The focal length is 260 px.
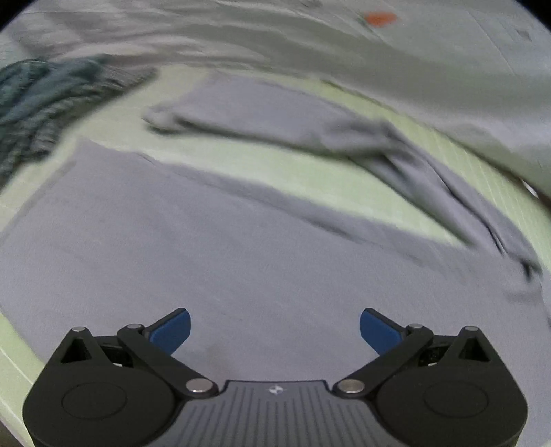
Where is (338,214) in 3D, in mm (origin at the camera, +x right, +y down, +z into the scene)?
(61, -34, 236)

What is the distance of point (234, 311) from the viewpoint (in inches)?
7.09

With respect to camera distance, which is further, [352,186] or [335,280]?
[352,186]

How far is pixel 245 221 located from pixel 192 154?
0.108 metres

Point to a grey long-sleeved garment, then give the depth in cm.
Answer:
(193,240), 20.5 cm

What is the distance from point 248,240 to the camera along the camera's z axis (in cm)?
21.1

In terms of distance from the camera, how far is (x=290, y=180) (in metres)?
0.252

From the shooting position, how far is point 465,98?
332mm

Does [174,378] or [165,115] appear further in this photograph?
[165,115]

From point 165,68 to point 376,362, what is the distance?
22.74 inches

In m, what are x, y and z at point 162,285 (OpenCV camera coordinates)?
(-0.085, 0.027, 0.182)

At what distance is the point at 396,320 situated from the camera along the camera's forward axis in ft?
0.619

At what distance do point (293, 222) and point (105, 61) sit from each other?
413 mm

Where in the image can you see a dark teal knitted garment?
(45, 100)

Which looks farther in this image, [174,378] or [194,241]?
[194,241]

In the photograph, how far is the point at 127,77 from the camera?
313 mm

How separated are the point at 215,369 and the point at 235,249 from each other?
0.094 metres

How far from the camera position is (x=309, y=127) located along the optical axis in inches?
12.19

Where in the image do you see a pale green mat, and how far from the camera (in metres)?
[275, 169], 0.258 metres

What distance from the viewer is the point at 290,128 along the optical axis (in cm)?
30.2
